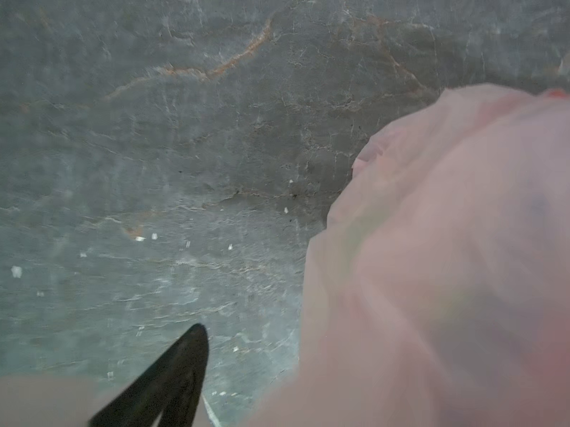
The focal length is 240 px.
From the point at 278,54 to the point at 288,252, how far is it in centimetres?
17.3

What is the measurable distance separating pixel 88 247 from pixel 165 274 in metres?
0.082

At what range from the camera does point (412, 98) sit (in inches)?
7.77

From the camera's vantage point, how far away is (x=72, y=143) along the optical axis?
255 millimetres

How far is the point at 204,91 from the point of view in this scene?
0.233 m

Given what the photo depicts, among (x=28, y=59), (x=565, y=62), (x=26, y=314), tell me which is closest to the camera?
(x=565, y=62)

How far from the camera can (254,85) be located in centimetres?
22.4

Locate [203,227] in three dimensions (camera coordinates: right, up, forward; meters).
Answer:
(-0.072, -0.012, 0.224)

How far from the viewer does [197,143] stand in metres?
0.230

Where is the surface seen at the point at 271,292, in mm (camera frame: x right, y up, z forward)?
(-10, -63, 209)

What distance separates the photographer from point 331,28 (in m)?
0.214

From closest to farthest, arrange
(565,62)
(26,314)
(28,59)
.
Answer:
1. (565,62)
2. (26,314)
3. (28,59)

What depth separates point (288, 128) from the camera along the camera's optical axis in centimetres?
21.5

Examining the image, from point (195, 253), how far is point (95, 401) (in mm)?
150

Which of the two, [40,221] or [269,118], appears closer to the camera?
[269,118]

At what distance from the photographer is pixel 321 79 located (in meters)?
0.213

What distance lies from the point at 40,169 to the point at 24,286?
10.8cm

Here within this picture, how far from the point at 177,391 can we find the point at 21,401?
0.939ft

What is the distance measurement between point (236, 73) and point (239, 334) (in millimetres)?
222

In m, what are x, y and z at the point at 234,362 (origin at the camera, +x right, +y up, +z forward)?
(-0.041, -0.117, 0.211)

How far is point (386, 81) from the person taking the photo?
0.663 feet

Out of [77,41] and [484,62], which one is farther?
[77,41]
